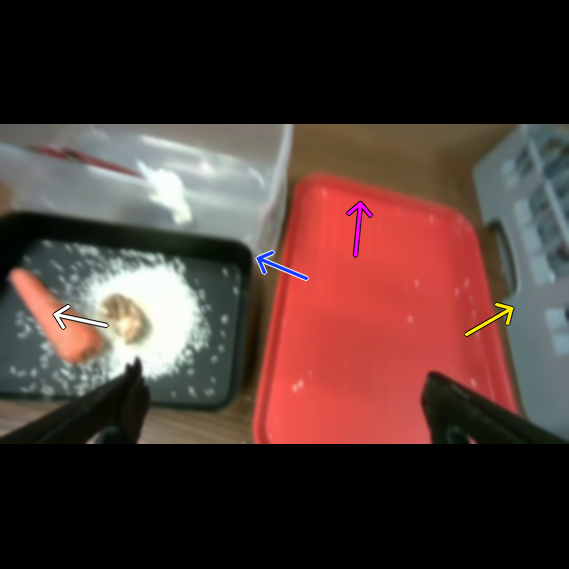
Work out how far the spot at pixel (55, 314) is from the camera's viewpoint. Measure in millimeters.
About 264 millimetres
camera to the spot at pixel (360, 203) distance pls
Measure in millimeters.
About 453 millimetres
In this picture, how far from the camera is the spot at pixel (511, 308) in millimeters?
About 406 millimetres
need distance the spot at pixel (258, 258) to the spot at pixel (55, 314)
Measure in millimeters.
About 216 millimetres
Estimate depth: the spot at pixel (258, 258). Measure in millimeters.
About 368 millimetres
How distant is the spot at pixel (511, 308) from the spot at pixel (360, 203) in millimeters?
About 263 millimetres
